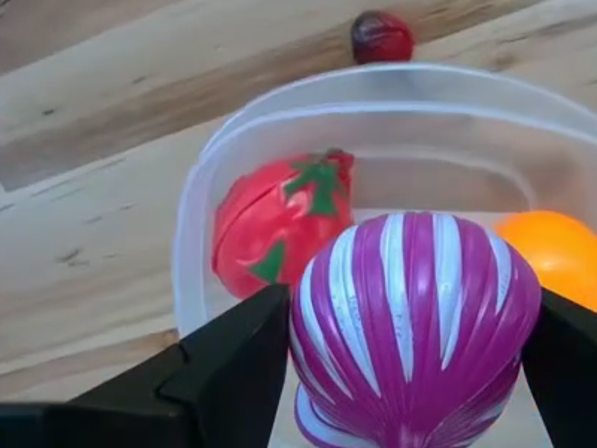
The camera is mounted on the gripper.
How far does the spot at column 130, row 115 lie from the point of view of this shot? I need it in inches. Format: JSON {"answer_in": 8.2}
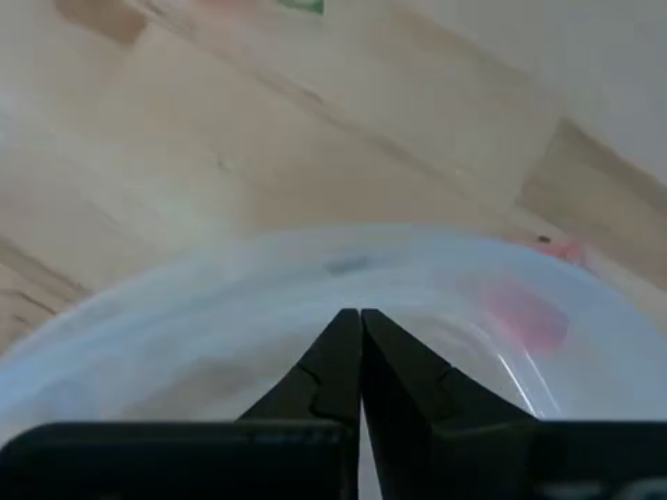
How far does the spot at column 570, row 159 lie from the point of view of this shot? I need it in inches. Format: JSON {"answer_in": 5.4}
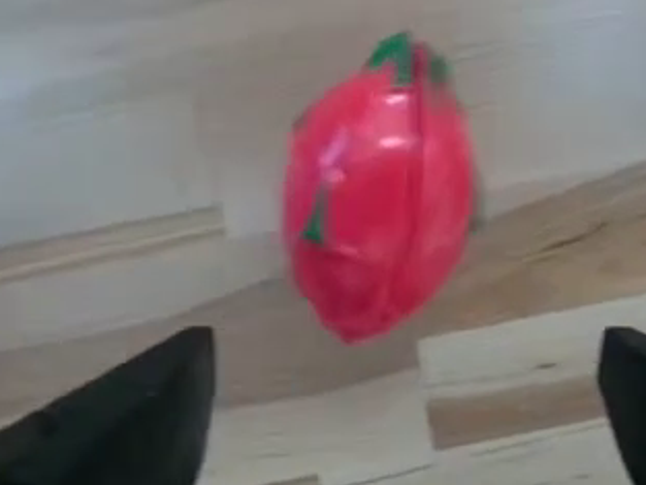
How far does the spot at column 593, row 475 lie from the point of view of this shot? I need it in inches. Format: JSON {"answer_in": 9.1}
